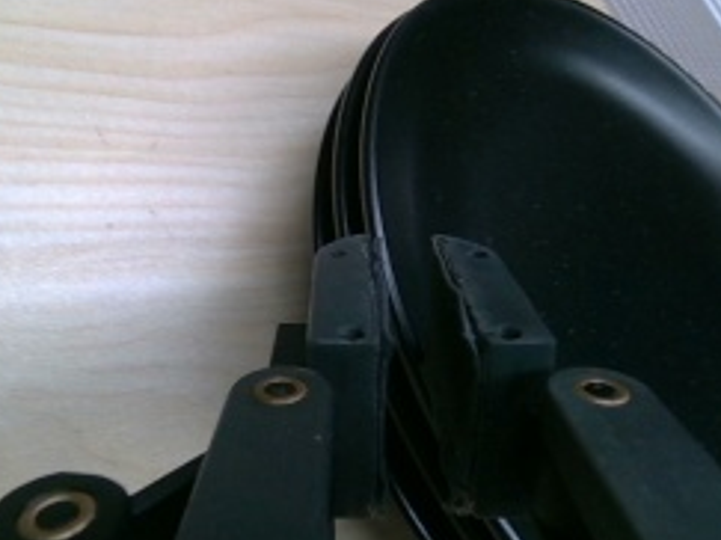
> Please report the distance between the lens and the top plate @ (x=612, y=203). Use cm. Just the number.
22.5
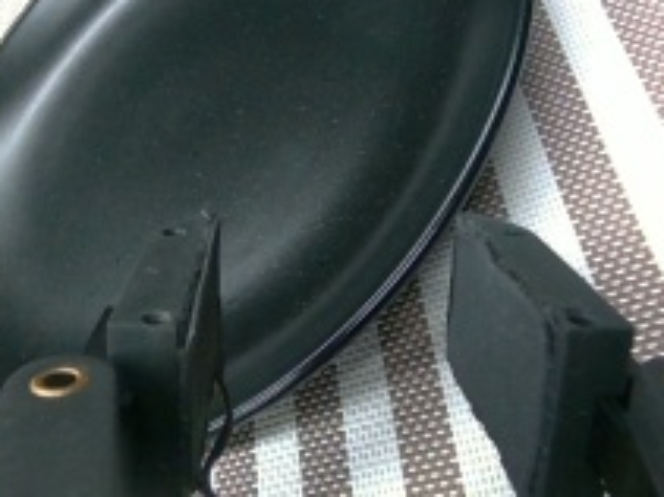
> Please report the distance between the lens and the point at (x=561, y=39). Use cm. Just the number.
16.3
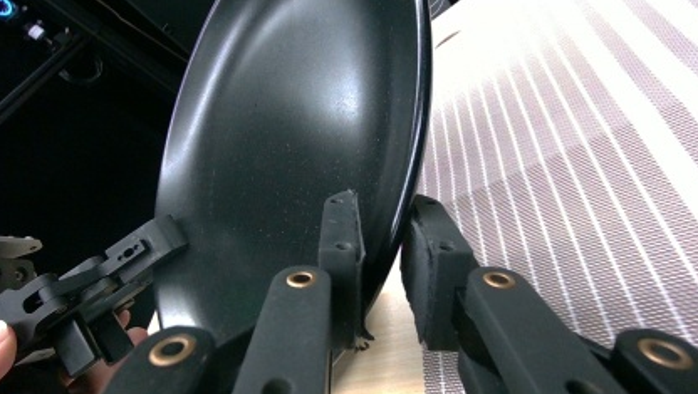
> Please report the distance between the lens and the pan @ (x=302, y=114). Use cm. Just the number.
18.1
